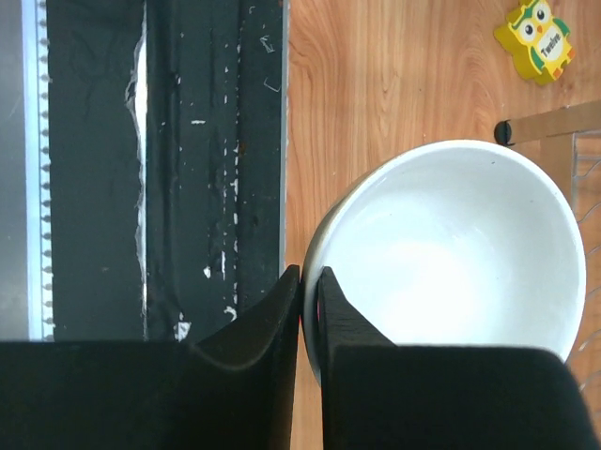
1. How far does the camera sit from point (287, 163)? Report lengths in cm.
30.0 centimetres from the camera.
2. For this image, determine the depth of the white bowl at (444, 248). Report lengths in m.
0.178 metres or so.
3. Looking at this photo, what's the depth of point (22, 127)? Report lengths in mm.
The camera is 253 millimetres from point (22, 127).
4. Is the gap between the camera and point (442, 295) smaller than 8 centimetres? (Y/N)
N.
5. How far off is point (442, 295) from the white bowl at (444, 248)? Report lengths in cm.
2.2 centimetres or so.
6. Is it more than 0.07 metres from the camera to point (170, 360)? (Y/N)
N.
